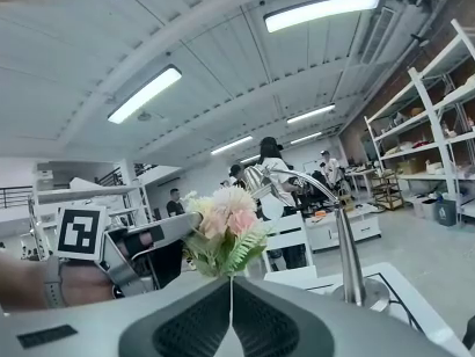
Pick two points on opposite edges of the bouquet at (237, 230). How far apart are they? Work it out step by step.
Real size ~ 9.4 cm
Edges: (194, 232), (266, 230)
Size in the image = sqrt((266 - 194)**2 + (232 - 230)**2) = 72 px
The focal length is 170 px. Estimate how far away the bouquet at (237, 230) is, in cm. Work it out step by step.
Distance from the camera = focal length * real size / size in the image = 170 * 9.4 / 72 = 22.2 cm
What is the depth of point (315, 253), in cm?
226.1
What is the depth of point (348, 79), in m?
2.925
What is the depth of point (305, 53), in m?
2.166
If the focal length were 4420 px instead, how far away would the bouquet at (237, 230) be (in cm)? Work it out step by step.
Distance from the camera = focal length * real size / size in the image = 4420 * 9.4 / 72 = 577.1 cm
